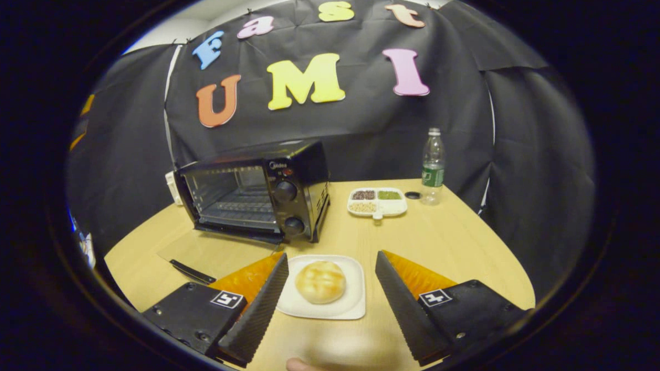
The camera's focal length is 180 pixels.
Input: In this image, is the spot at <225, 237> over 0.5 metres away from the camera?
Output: no
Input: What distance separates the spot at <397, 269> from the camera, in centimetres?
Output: 10.7 centimetres
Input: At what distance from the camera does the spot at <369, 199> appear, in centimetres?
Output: 49.5 centimetres
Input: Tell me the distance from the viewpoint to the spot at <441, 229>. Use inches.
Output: 12.6 inches
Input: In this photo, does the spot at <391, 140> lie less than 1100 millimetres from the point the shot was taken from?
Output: yes
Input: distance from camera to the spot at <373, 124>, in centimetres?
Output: 67.0 centimetres
